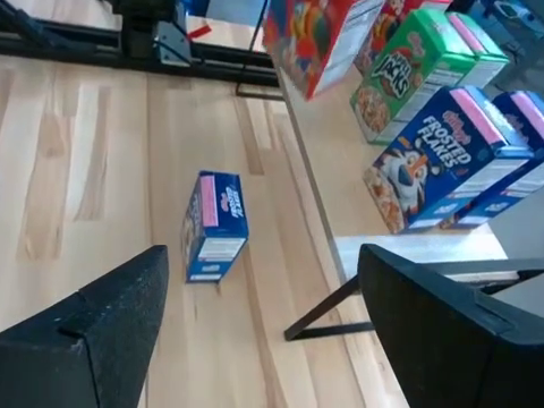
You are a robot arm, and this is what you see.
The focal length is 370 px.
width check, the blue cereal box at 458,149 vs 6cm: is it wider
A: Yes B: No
A

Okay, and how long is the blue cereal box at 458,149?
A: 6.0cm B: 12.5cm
B

